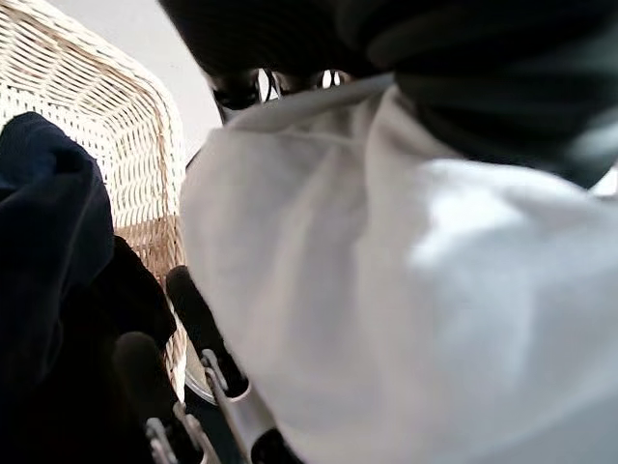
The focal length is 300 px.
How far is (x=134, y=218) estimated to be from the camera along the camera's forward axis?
0.272 meters

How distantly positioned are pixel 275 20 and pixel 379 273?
0.186ft

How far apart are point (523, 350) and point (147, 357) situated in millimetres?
123

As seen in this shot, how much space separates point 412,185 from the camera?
6.5 centimetres

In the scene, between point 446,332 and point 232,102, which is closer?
point 446,332

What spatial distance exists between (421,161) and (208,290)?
6.2 cm

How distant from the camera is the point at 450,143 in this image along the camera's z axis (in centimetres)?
6.3

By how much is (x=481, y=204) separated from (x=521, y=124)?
1.6 centimetres

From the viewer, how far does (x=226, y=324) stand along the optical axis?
0.080 meters

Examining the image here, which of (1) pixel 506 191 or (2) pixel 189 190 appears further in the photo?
(2) pixel 189 190

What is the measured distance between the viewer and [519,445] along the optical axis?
0.200 ft

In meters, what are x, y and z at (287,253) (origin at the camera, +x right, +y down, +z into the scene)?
(-0.007, 0.001, 0.077)

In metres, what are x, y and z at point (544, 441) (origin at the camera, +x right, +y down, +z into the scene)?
(0.045, 0.038, 0.060)

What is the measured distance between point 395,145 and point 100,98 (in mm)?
298

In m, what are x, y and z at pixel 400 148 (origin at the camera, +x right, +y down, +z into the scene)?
(0.019, -0.022, 0.066)

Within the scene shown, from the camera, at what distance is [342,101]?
77 millimetres

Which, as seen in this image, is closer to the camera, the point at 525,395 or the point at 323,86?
the point at 525,395

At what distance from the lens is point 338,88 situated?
0.248 ft

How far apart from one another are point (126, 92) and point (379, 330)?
305 mm

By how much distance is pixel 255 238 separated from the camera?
0.079 meters

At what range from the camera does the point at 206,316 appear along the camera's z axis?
0.120 meters
